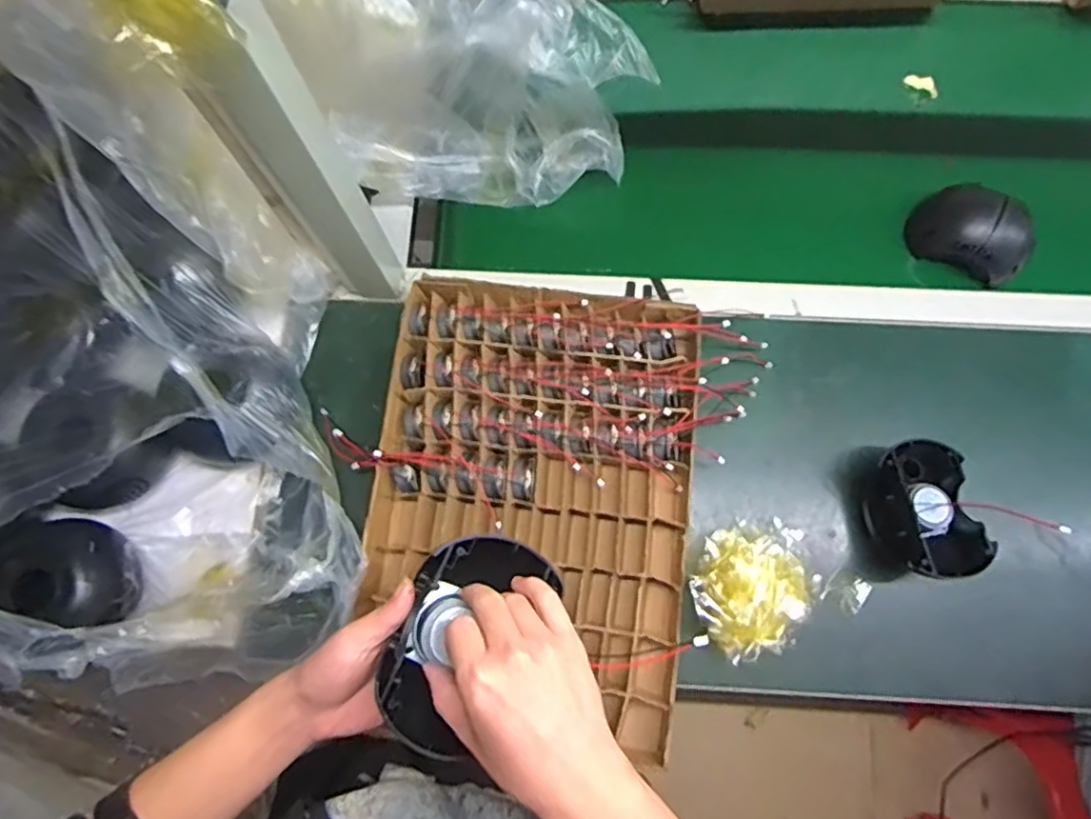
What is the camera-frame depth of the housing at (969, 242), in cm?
72.4
